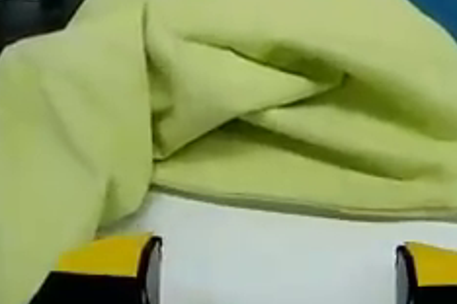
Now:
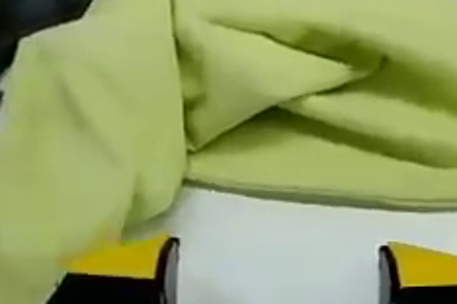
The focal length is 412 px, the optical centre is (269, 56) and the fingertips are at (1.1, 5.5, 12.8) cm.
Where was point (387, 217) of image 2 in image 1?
[342, 225]
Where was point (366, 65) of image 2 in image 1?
[328, 80]
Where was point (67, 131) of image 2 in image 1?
[46, 137]
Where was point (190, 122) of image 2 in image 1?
[158, 132]
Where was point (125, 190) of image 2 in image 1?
[98, 194]
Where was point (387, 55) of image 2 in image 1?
[349, 71]
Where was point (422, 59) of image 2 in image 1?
[383, 75]
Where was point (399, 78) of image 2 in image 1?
[361, 93]
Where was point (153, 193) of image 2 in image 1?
[123, 198]
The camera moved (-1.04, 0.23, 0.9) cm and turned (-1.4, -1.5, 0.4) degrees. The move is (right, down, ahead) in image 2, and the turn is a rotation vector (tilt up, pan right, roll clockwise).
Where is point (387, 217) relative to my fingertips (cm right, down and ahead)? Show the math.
In image 1: (342, 225)
Lens distortion: too large to triangulate
Depth by eye ~ 13.3 cm
Right of the camera ~ 4.2 cm
Down from the camera ~ 5.7 cm
Offset = (right, down, depth) - fingertips = (4.2, 5.7, 13.3) - (1.1, 5.5, 12.8) = (3.1, 0.2, 0.5) cm
Between the fingers? maybe
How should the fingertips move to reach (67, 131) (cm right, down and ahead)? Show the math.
In image 1: (46, 137)
Lens distortion: too large to triangulate
Depth by eye ~ 15.4 cm
Right of the camera ~ -8.4 cm
Down from the camera ~ 3.1 cm
Offset = (right, down, depth) - fingertips = (-8.4, 3.1, 15.4) - (1.1, 5.5, 12.8) = (-9.5, -2.4, 2.6) cm
Between the fingers? no
